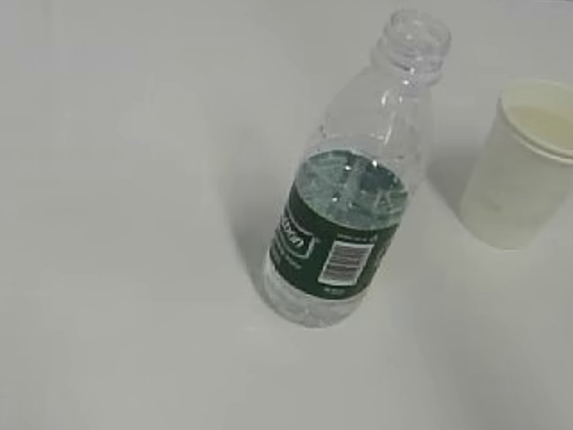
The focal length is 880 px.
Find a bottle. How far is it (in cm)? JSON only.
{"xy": [359, 173], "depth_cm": 41.7}
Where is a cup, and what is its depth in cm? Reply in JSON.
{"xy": [550, 136], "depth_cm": 52.0}
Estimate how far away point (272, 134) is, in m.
0.604
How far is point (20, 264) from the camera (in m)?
0.472
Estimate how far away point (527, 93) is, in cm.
52.9
